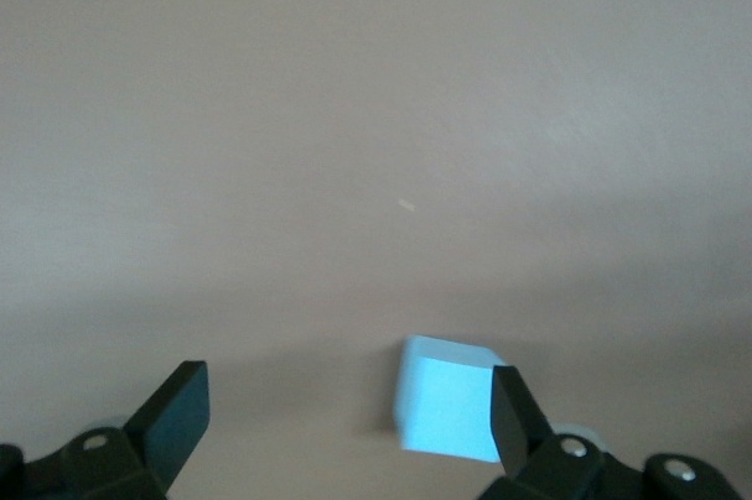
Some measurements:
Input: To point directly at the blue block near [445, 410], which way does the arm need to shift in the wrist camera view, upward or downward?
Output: Down.
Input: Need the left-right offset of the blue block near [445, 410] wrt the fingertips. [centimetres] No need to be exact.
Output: 5 cm to the right.
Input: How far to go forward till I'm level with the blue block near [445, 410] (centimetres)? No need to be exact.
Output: About 12 cm.
